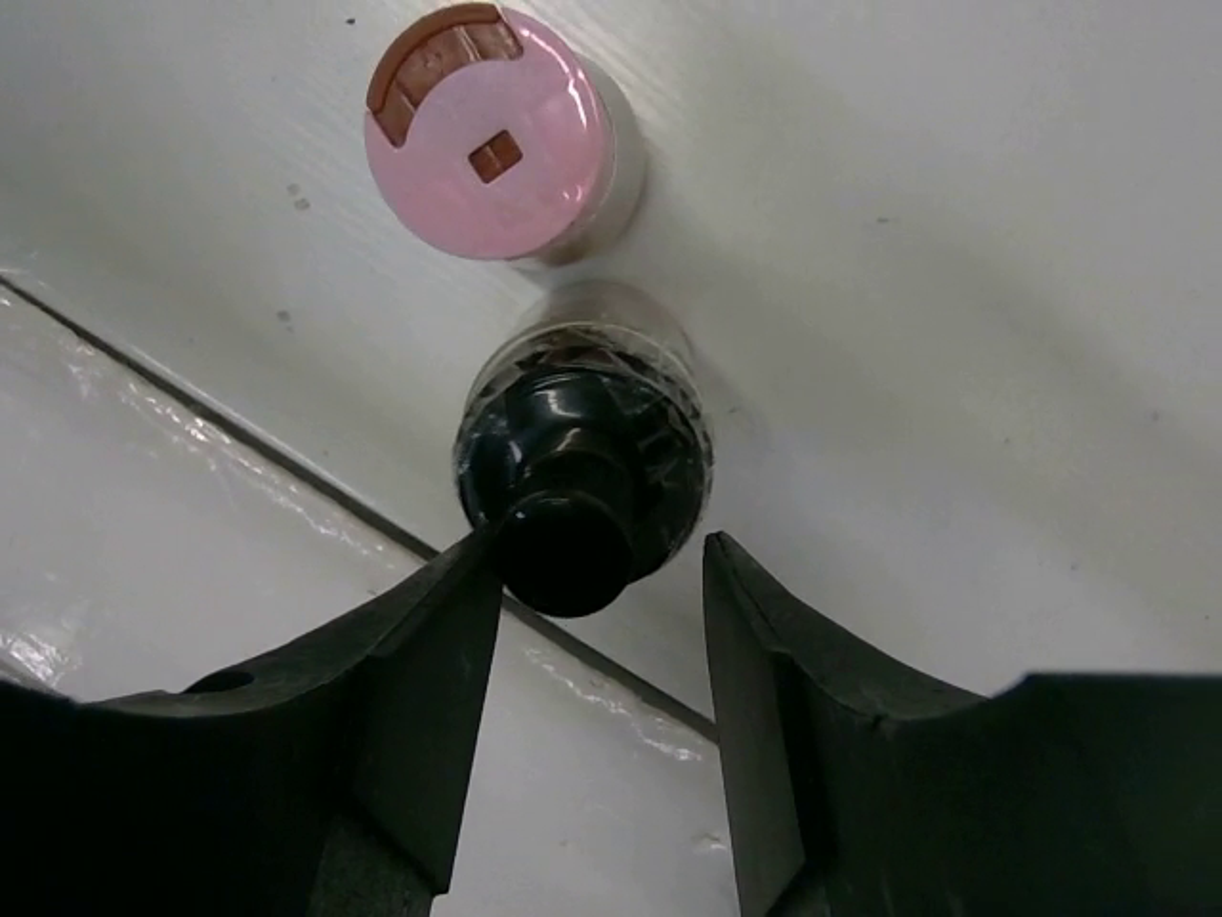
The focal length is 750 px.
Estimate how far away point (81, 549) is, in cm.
28.4
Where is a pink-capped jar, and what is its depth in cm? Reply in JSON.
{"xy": [503, 144], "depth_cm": 14.4}
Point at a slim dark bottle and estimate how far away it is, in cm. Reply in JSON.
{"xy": [583, 449], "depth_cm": 14.5}
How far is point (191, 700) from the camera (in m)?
0.07
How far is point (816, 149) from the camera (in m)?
0.24
